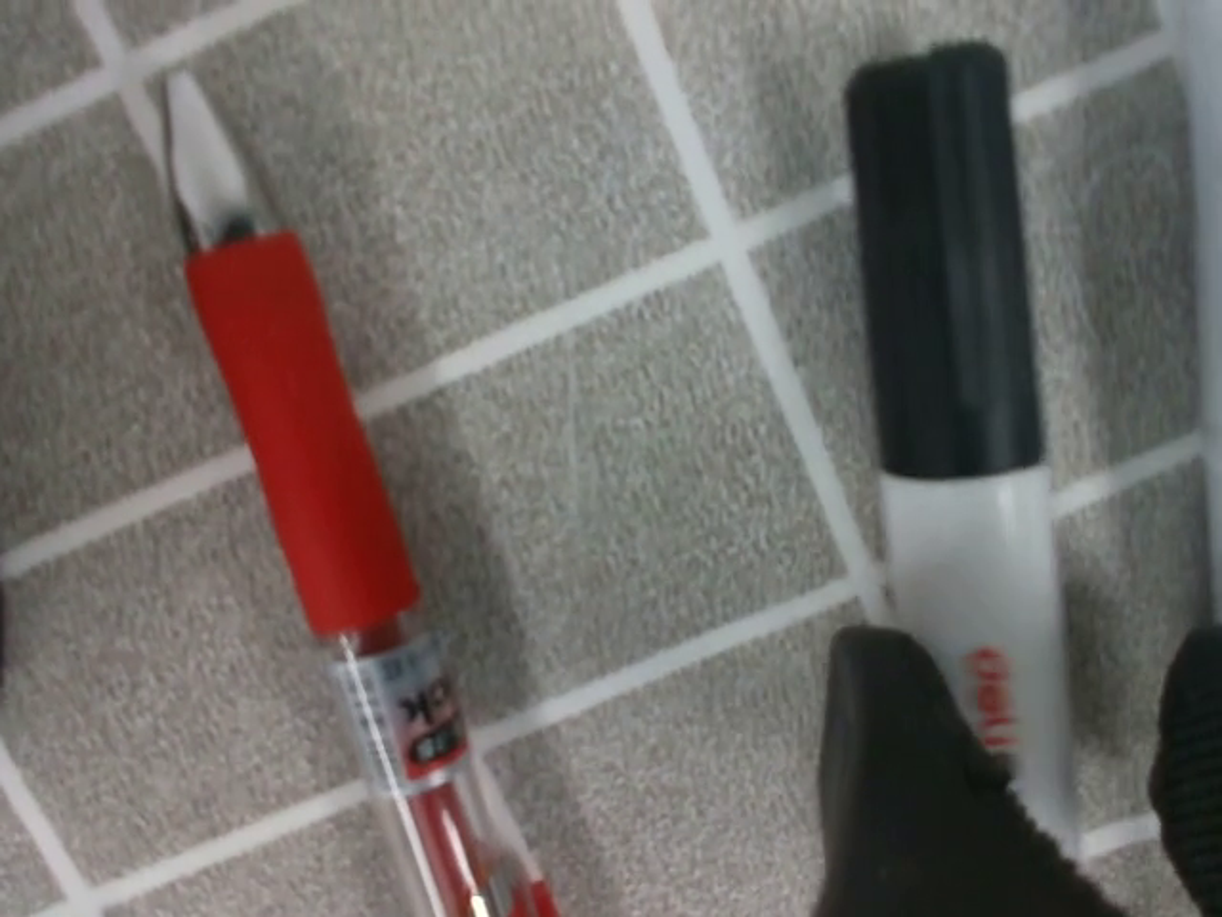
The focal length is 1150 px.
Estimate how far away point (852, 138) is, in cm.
11.3
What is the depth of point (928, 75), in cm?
10.6
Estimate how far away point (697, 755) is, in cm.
13.0
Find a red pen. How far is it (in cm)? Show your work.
Location: (252, 281)
Edge pixels: (276, 529), (383, 488)
Span in the image = √((383 − 276)² + (529 − 488)²) = 115 px
Physical span ≈ 1.1 cm
Depth = focal length × physical span ÷ span in the image = 1150 × 1.1 ÷ 115 = 11.0 cm
